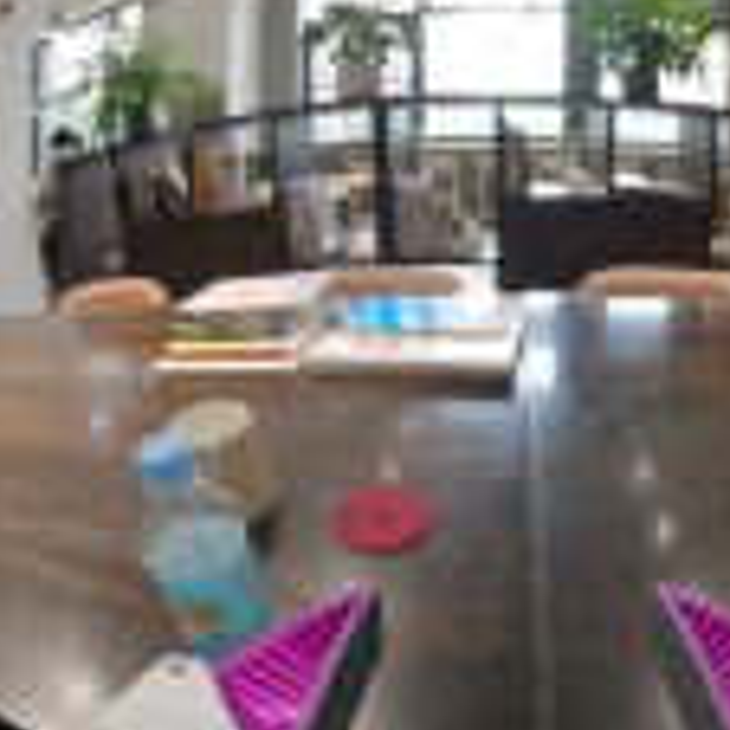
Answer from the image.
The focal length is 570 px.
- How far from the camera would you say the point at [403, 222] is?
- The point at [403, 222] has a depth from the camera of 75.9 inches.
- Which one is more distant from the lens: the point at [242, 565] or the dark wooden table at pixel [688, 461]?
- When the point at [242, 565] and the dark wooden table at pixel [688, 461] are compared by camera distance, the farther is the dark wooden table at pixel [688, 461].
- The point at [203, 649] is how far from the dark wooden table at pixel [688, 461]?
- The actual distance between the dark wooden table at pixel [688, 461] and the point at [203, 649] is close to 18.2 inches.
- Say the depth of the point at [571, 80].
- The point at [571, 80] is at a depth of 209.9 inches.
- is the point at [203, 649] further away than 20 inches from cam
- No.
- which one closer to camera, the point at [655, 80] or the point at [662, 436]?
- Of the point at [662, 436] and the point at [655, 80], the one nearer the lens is the point at [662, 436].
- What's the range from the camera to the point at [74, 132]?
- The picture puts the point at [74, 132] at a depth of 131.6 inches.
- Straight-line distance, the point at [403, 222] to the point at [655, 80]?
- The segment joining the point at [403, 222] and the point at [655, 80] has a length of 40.4 inches.
